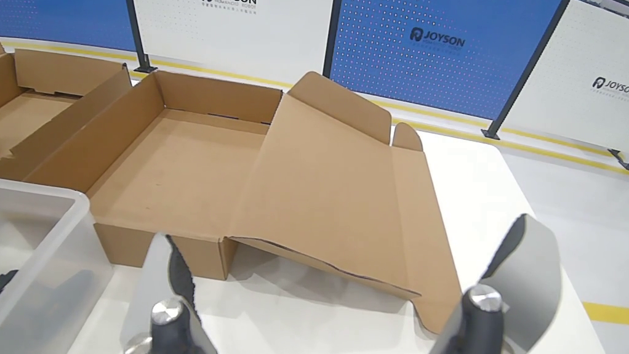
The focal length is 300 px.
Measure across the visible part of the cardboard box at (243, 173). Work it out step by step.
Actual size ~ 48.3 cm
Edge pixels: (71, 136), (440, 217)
Size in pixels = sqrt((440 - 71)**2 + (217 - 136)**2) = 378 px
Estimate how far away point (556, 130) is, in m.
2.346
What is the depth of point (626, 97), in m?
2.076
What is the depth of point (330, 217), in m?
0.328
